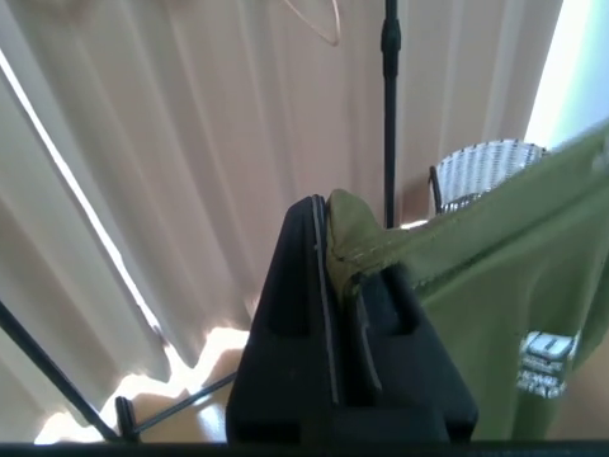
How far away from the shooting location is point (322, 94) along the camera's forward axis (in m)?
0.937

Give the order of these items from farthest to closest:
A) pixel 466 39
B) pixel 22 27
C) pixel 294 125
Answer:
1. pixel 466 39
2. pixel 294 125
3. pixel 22 27

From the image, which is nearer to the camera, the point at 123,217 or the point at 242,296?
the point at 123,217

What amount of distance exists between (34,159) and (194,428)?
0.727 metres

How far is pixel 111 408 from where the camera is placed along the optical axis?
1060 mm

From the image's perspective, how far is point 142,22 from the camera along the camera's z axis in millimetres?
661

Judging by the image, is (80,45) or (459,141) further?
(459,141)

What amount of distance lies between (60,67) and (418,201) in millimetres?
1028

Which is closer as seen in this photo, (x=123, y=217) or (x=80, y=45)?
(x=80, y=45)

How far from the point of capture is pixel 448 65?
1096 mm

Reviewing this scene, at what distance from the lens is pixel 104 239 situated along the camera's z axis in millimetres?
818

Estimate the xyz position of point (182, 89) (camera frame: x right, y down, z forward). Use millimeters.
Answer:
(-228, -258, 762)

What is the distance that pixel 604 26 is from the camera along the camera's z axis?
1.184m

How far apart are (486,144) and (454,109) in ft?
0.729

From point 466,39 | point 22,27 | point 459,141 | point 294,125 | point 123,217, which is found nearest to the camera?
point 22,27

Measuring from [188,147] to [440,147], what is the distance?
774 millimetres

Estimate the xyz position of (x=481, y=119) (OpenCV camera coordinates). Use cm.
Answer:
(53.9, -33.4, 128.6)

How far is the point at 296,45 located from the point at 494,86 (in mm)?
703

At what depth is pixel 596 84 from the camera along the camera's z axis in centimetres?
126.2

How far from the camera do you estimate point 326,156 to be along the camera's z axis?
1035 millimetres

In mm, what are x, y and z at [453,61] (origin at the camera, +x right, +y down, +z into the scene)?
(389, -439, 1099)

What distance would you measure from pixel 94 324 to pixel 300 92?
0.706 meters

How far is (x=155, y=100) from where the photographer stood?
0.730 metres
